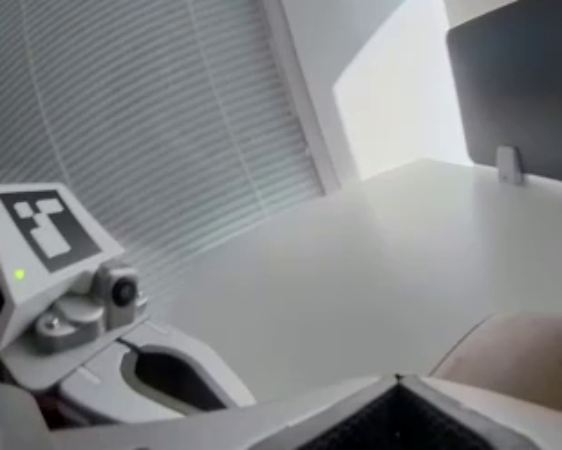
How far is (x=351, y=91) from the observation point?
0.617 m

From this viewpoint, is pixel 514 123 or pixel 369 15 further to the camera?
pixel 369 15

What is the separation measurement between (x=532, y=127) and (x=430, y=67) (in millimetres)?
457

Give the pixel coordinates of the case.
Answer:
[528,358]

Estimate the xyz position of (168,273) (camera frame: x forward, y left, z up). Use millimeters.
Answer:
(750, 295, -122)

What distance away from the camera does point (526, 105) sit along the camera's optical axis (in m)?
0.235

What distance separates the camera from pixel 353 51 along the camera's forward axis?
0.589 meters

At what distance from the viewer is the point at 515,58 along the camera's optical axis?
0.222 meters

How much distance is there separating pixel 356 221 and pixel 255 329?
24.4 centimetres

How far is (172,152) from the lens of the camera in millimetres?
666

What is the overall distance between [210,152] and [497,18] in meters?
0.618

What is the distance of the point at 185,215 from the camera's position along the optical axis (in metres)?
0.710

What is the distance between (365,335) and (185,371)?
14.8 cm

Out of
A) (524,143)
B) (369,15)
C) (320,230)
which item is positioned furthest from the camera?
(369,15)

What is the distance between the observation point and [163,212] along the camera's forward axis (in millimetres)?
706

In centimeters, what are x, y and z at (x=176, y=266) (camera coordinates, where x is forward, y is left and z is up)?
(74.4, 27.2, -10.3)

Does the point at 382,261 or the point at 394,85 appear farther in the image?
the point at 394,85

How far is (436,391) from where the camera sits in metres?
0.075
